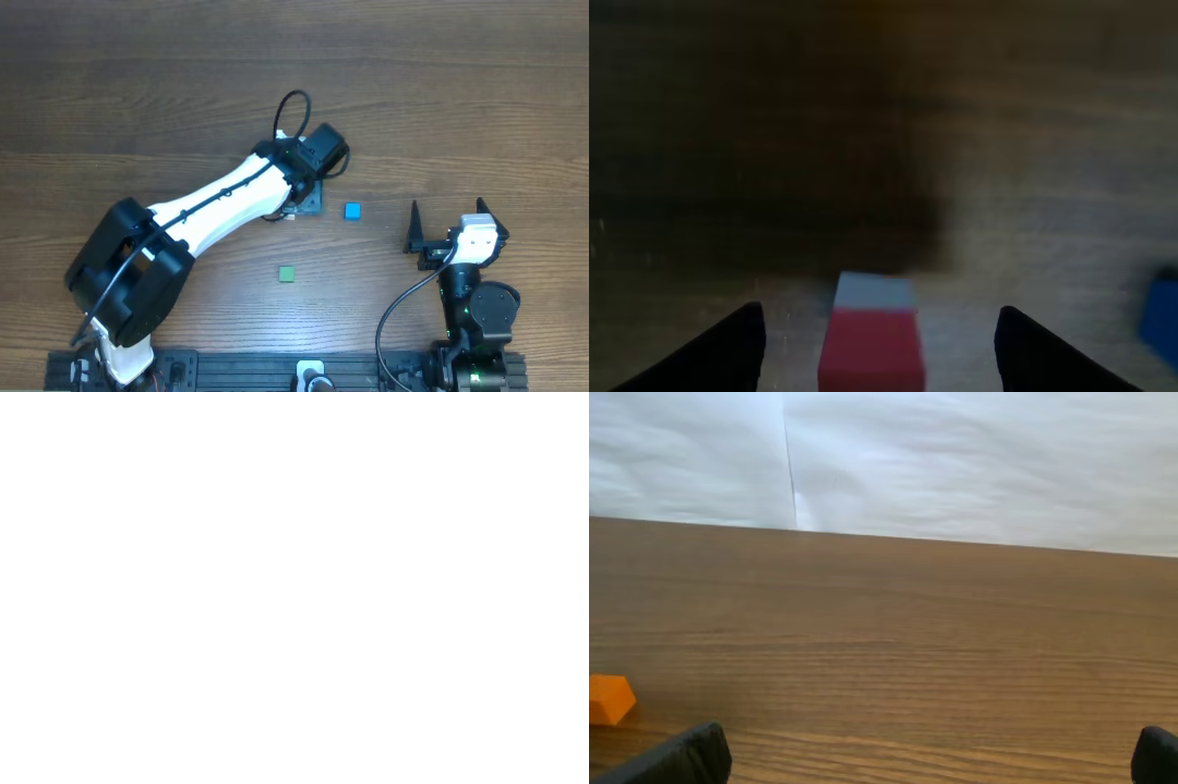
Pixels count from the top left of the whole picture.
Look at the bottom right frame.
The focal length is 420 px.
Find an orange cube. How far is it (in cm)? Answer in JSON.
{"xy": [600, 699], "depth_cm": 30.1}
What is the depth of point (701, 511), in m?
0.64
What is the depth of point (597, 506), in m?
0.65
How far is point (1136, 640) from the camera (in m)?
0.44
